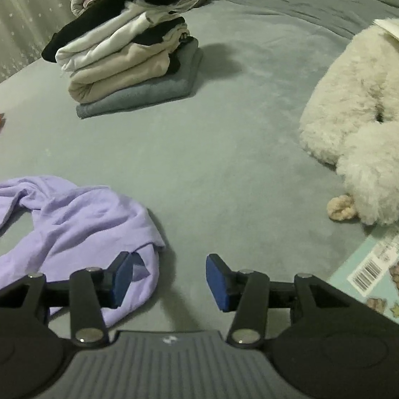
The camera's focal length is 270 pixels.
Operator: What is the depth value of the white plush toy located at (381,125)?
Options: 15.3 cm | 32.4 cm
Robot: 15.3 cm
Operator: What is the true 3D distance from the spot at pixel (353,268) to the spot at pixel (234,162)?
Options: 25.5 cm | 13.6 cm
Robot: 13.6 cm
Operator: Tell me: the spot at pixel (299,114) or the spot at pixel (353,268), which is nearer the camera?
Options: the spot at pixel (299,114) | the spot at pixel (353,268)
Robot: the spot at pixel (353,268)
